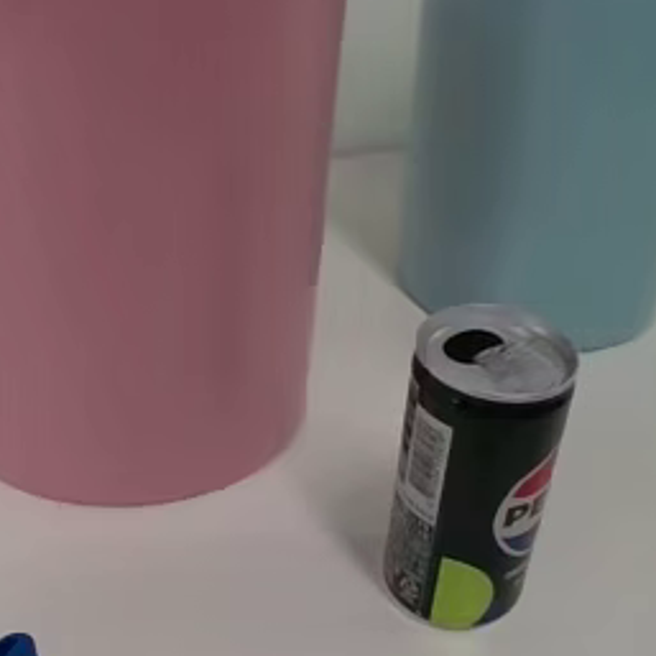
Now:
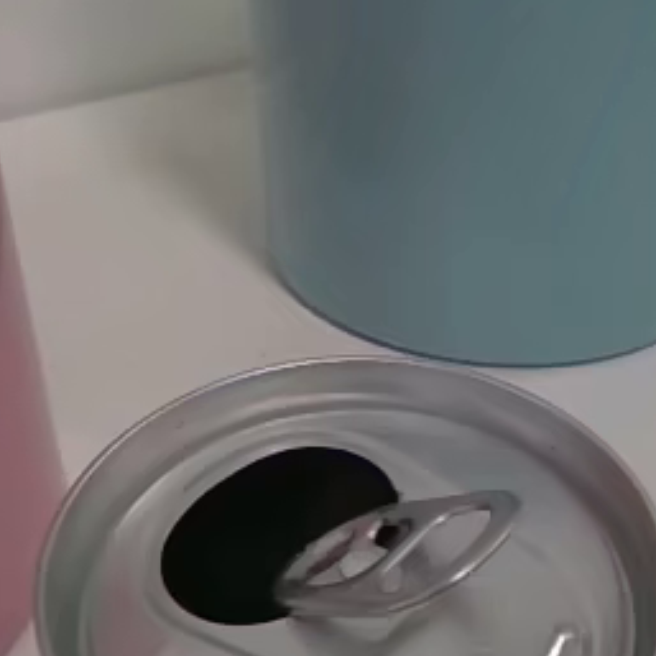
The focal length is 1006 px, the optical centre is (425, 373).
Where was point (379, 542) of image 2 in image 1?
[499, 351]
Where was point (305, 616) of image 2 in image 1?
[483, 365]
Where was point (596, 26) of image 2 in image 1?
[592, 180]
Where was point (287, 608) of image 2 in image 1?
[478, 363]
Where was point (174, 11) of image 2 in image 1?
[336, 115]
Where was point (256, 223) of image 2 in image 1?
[386, 256]
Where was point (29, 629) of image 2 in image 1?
[295, 435]
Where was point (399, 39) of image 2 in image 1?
[495, 174]
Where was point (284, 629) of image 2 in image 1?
[478, 367]
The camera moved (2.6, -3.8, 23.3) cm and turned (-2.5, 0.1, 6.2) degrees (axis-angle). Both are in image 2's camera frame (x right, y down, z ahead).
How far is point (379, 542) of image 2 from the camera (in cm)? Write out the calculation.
Same point in image 1: (499, 351)
Lens distortion: small
With the camera's turn undone = (499, 351) rotated by (2.5, -0.1, -6.2) degrees = (492, 299)
Disparity in y = 299 − 542 = -243 px
Pixels from centre = 299 − 373 = -74 px
Depth = (focal length × move down − pixels from centre × move ahead) ÷ disparity = (1006 × (-3.8) − (-74) × 23.3) ÷ (-243) = (-3822.8 − (-1724.2)) ÷ (-243) = -2098.6 ÷ (-243) = 8.6 cm
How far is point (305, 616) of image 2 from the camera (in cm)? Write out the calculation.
Same point in image 1: (483, 365)
Lens distortion: small
With the camera's turn undone = (483, 365) rotated by (2.5, -0.1, -6.2) degrees = (478, 315)
Disparity in y = 315 − 616 = -301 px
Pixels from centre = 315 − 373 = -58 px
Depth = (focal length × move down − pixels from centre × move ahead) ÷ disparity = (1006 × (-3.8) − (-58) × 23.3) ÷ (-301) = (-3822.8 − (-1351.4)) ÷ (-301) = -2471.4 ÷ (-301) = 8.2 cm
